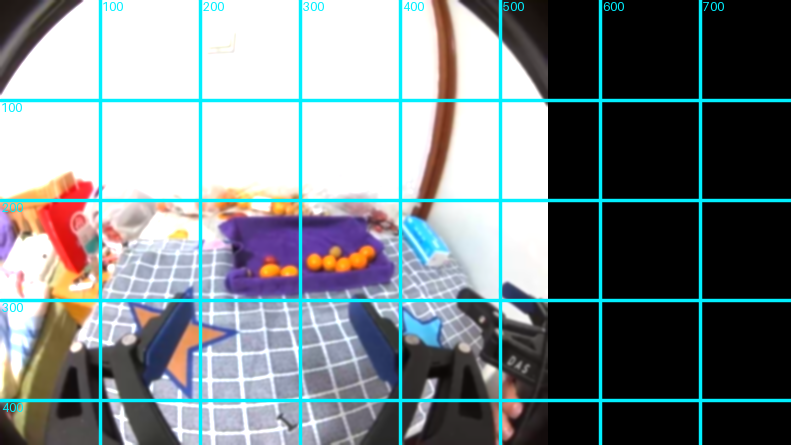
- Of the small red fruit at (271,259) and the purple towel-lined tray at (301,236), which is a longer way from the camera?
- The purple towel-lined tray
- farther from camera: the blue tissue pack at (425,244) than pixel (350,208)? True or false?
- False
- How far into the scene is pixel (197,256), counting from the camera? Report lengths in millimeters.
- Approximately 429 mm
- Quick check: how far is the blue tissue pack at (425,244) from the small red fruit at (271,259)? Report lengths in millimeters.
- Approximately 408 mm
